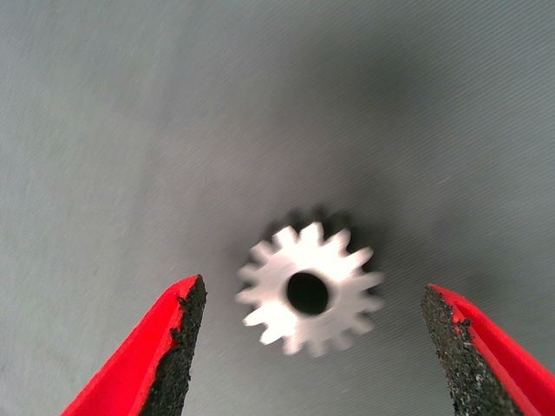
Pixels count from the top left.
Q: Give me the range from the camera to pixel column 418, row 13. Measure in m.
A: Somewhere near 0.099 m.
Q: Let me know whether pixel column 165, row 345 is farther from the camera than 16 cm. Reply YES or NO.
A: NO
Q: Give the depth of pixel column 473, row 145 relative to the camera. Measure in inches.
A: About 4.1 in from the camera.
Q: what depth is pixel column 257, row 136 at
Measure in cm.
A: Pixel column 257, row 136 sits about 11.2 cm away.
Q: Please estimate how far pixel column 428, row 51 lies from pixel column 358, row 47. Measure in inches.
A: It's about 0.8 in.
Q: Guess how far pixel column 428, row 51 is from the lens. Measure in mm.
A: 100 mm, roughly.
